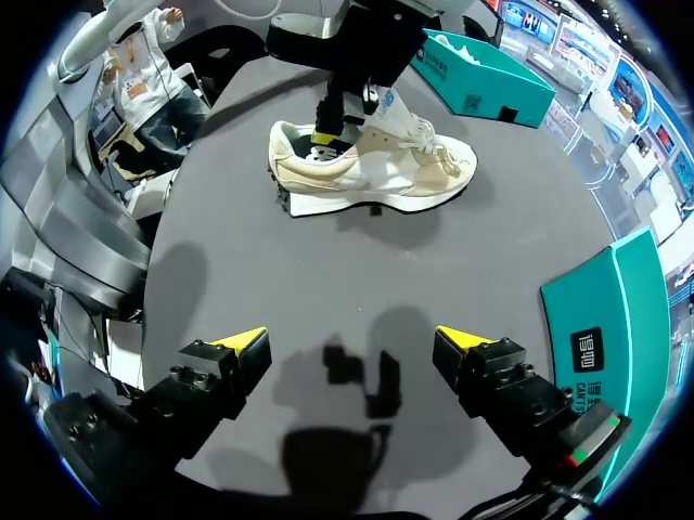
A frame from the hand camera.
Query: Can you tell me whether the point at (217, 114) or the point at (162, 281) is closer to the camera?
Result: the point at (162, 281)
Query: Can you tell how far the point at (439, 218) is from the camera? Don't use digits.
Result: twelve inches
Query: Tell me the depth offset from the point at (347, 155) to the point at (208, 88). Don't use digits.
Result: forty-six inches
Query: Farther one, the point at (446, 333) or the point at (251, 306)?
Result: the point at (251, 306)
